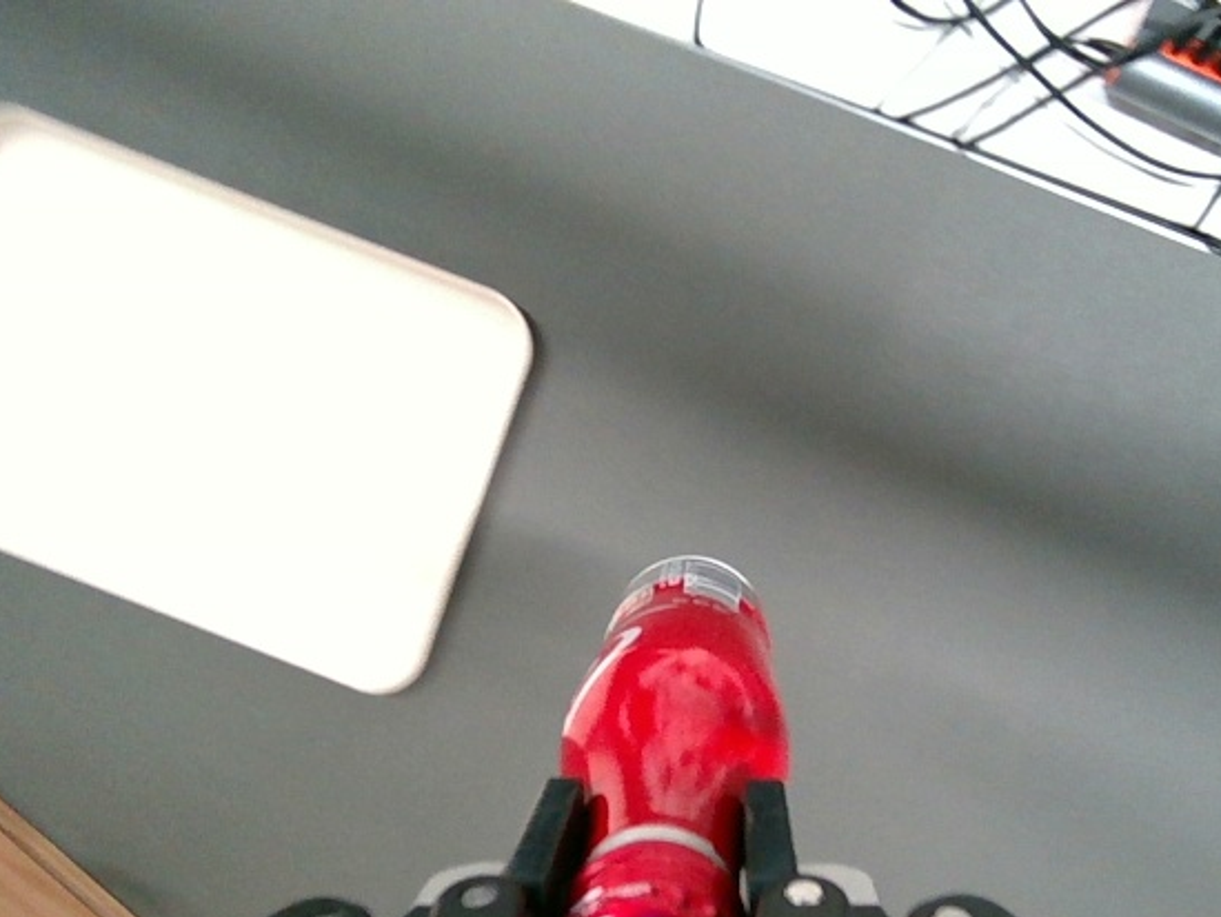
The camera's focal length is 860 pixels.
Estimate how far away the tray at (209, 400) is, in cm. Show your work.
Physical span ≈ 26.9 cm
Edges: (123, 598), (274, 206)
Span in the image = √((274 − 123)² + (598 − 206)²) = 420 px
Depth = focal length × physical span ÷ span in the image = 860 × 26.9 ÷ 420 = 55.1 cm
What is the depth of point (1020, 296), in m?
0.521
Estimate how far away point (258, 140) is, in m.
0.525
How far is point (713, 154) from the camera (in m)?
0.520
